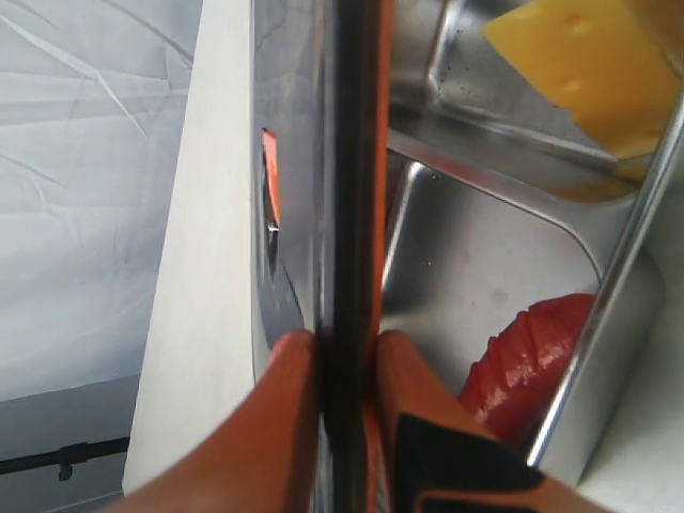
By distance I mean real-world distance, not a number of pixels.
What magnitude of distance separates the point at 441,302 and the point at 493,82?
99 mm

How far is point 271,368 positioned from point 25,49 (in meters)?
0.518

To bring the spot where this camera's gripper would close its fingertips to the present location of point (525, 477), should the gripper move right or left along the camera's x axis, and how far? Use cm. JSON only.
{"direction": "right", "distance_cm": 2.1}

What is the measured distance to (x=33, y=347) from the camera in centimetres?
66.7

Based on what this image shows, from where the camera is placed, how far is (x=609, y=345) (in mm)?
148

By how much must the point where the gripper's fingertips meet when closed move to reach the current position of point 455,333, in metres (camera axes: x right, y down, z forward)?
(0.050, 0.013, 0.117)

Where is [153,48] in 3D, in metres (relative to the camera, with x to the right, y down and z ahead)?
(-0.192, -0.190, 0.545)

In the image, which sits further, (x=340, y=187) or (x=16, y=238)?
(x=16, y=238)

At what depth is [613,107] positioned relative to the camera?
15.2 cm

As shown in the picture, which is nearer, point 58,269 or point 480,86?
point 480,86

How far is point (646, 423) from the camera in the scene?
17.2cm

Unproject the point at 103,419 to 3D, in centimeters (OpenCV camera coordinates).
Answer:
(-35.7, 28.0, 79.9)

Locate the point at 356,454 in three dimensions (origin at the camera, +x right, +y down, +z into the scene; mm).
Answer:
(3, 43, 102)

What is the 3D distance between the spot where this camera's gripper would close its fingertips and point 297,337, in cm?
1.7

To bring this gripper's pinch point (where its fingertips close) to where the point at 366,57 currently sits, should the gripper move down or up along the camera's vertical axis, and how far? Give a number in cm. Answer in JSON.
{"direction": "up", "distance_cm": 5.9}

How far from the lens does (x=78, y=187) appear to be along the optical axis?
58.1cm

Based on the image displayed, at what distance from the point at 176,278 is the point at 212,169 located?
145 mm

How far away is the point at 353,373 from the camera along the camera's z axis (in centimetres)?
9.9

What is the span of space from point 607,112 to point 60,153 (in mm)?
544

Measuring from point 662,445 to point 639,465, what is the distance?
0.011 m

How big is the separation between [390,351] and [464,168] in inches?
3.61

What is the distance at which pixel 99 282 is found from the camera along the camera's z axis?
66.3 centimetres

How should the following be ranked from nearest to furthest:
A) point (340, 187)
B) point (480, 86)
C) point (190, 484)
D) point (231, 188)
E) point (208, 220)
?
point (190, 484)
point (340, 187)
point (480, 86)
point (231, 188)
point (208, 220)

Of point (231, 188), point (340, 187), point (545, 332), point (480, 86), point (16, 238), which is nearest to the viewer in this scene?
point (340, 187)

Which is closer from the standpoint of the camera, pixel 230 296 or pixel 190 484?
pixel 190 484

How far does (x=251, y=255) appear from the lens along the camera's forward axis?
0.408m

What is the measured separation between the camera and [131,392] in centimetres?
79.8
